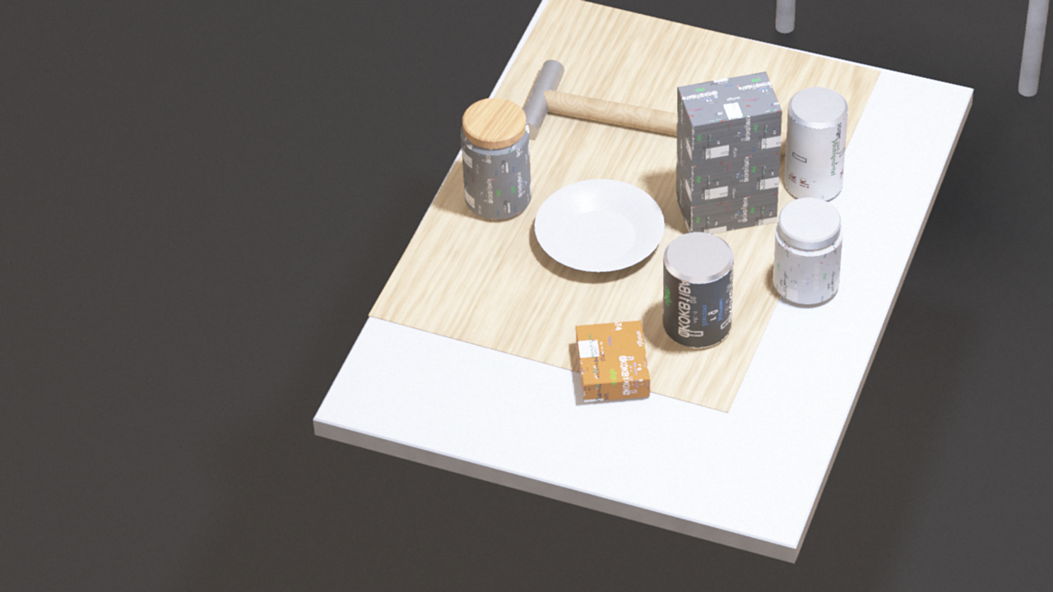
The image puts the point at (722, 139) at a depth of 316 centimeters.
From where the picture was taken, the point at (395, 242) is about 416 centimeters away.
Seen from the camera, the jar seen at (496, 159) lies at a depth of 321 centimeters.
